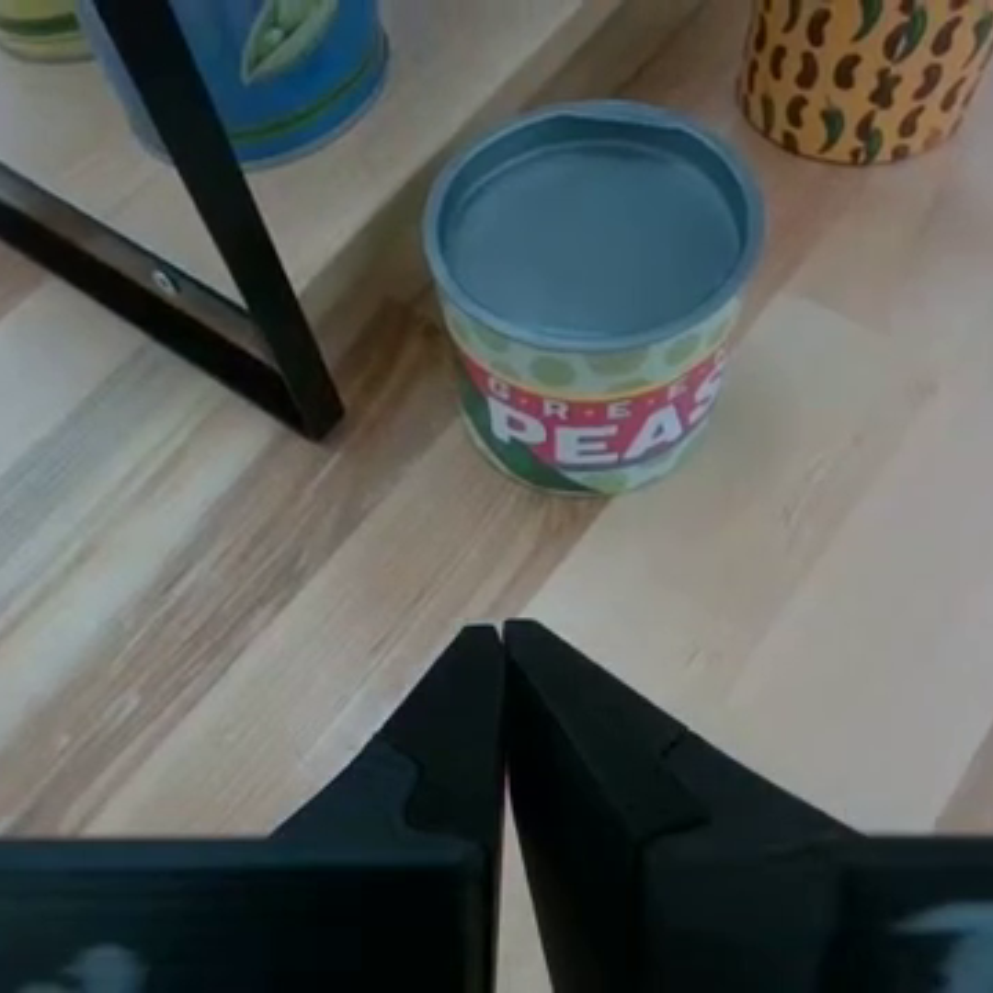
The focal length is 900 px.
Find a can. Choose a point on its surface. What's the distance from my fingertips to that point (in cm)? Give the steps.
Where the fingertips would meet: at (497, 664), depth ≈ 11.0 cm
Can: at (591, 219), depth ≈ 17.9 cm
Ahead = object depth − fingertip depth = 17.9 − 11.0 = 6.9 cm
Right of the fingertips ≈ 2.5 cm
Down from the fingertips ≈ -7.7 cm
Distance = √(ahead² + right² + down²) = √(6.9² + 2.5² + (-7.7)²) = 10.6 cm
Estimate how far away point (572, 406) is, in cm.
17.5
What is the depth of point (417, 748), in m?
0.07
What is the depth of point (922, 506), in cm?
19.4
